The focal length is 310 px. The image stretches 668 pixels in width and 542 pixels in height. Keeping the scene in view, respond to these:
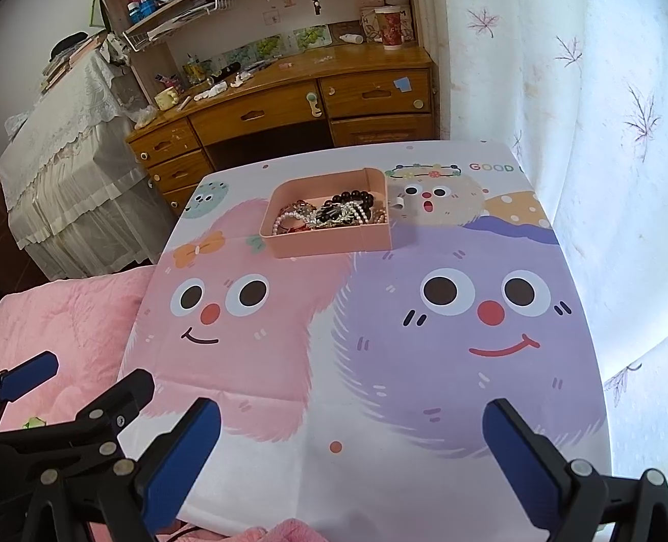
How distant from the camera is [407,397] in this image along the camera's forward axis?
29.0cm

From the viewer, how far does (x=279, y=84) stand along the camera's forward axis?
2.815ft

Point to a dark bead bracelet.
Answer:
(353, 197)

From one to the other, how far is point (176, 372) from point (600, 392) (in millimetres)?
531

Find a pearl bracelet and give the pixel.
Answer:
[283, 220]

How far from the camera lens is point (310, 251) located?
16.93 inches

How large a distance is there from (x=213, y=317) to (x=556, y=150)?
1.771 feet

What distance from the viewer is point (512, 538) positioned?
0.17 metres

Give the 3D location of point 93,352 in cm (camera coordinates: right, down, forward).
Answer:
(-62.4, 18.4, 60.7)

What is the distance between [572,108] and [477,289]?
28.4 cm

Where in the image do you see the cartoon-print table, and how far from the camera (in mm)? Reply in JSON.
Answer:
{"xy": [381, 509], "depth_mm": 226}

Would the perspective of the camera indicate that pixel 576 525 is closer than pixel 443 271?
Yes

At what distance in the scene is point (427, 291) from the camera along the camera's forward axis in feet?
1.18

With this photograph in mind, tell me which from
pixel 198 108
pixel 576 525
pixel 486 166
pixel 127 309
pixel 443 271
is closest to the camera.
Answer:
pixel 576 525

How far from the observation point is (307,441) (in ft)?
0.93

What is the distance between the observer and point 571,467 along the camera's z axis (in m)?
0.05

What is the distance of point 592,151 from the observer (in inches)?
8.96

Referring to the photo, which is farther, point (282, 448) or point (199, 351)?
point (199, 351)

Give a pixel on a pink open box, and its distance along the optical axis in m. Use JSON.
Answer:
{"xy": [330, 244], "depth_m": 0.416}

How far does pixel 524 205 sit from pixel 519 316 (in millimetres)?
204

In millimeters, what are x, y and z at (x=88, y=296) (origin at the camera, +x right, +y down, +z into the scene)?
(-766, 49, 746)
